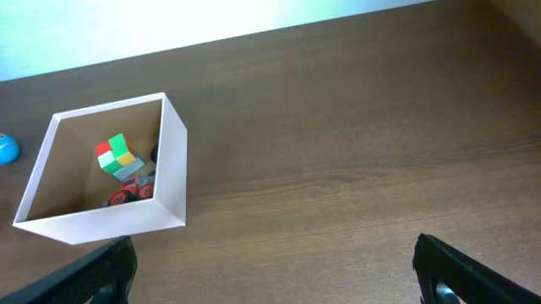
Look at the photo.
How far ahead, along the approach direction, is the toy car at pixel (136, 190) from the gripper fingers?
approx. 27.3 cm
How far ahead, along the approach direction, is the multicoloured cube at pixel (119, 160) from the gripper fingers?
approx. 32.7 cm
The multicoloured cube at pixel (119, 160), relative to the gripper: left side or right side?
left
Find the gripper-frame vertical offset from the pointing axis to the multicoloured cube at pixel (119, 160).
down: 12.9 cm
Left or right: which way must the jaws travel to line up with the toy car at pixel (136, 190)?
left
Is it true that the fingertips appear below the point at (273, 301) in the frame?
no
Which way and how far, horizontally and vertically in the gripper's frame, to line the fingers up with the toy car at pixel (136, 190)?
left: 19.8 cm; down: 15.2 cm
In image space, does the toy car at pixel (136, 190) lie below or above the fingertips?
above
